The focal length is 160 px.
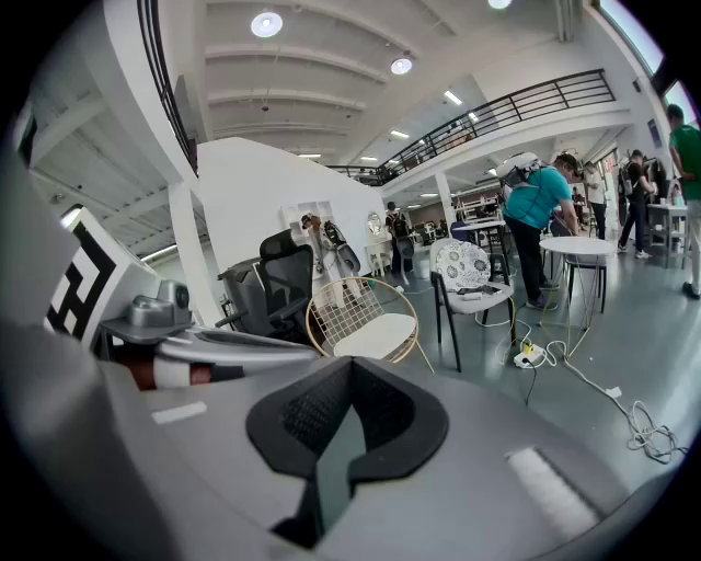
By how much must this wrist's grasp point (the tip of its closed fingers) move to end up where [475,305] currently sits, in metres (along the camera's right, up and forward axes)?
(0.667, -0.094, 0.664)

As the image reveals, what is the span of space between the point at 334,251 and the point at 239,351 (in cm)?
222.1

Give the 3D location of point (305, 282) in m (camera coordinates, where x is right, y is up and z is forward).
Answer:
(-0.318, -0.027, 1.049)

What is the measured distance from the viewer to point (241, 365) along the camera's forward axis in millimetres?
70

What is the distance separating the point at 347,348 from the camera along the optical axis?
0.710 m

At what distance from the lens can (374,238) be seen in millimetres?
3928

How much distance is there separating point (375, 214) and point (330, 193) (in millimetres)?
1258

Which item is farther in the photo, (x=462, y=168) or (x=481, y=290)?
(x=462, y=168)

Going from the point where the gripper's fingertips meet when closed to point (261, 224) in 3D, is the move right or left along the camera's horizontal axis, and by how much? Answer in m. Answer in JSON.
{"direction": "left", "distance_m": 1.663}

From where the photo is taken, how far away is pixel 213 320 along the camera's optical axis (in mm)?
1665

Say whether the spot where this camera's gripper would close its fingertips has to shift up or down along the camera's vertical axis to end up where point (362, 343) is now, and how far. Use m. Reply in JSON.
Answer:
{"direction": "down", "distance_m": 0.248}

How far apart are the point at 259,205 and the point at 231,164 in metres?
0.996

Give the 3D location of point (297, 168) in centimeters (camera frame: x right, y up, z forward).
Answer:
(-116.3, 226.5, 294.2)

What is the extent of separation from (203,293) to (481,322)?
298.4 centimetres

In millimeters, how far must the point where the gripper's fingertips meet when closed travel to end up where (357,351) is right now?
623

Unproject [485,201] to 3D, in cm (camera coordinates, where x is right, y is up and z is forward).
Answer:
(349.7, 204.5, 346.4)

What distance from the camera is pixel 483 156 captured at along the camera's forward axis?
2922mm

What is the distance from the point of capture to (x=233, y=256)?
8.102 ft

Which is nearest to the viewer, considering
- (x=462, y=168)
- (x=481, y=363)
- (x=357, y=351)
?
(x=357, y=351)

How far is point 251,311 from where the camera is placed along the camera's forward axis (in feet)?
4.850

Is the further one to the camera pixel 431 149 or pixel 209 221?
pixel 431 149

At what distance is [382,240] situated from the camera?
393.4 cm

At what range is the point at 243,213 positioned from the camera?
2.506 m

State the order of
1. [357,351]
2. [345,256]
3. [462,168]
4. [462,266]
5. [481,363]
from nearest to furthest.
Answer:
[357,351], [481,363], [462,266], [345,256], [462,168]

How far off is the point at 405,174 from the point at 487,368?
5735 mm

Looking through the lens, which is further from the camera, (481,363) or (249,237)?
(249,237)

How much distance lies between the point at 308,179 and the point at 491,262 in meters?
3.447
